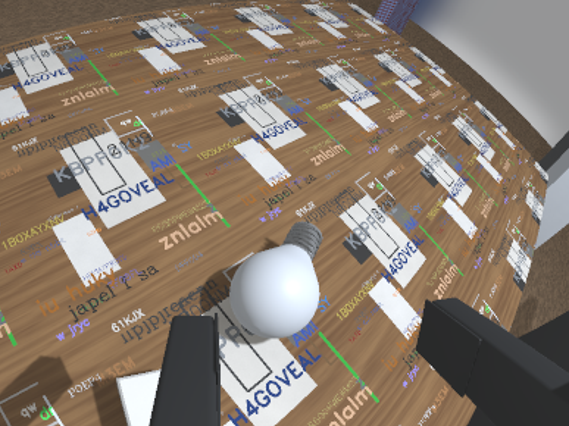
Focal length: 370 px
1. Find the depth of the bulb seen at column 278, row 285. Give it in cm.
21.4
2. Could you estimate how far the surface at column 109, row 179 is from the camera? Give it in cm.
27.5
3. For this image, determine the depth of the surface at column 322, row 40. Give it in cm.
58.0
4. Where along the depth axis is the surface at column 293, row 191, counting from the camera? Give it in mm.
344
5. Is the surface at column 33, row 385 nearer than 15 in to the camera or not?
yes
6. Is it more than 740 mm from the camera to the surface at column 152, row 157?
no
